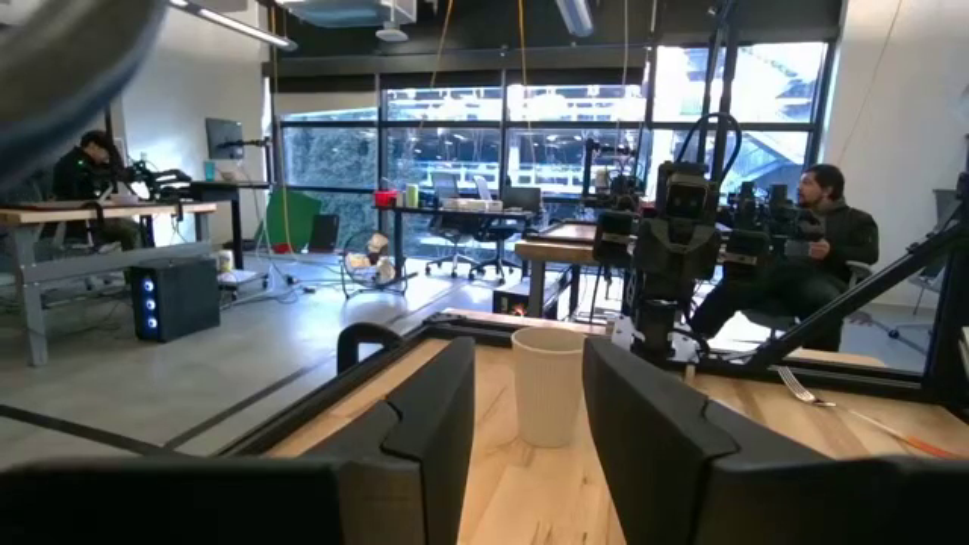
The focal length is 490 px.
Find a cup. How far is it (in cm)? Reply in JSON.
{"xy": [536, 364], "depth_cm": 49.3}
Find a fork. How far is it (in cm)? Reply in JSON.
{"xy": [792, 383], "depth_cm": 67.3}
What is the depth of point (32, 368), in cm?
282.3
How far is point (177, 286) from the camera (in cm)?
340.0
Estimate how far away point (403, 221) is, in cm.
484.6
